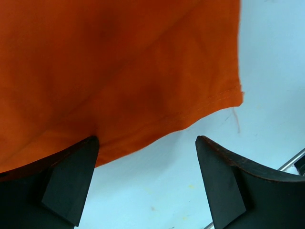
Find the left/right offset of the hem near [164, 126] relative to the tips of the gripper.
Right by 15 mm
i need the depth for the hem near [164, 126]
160 mm
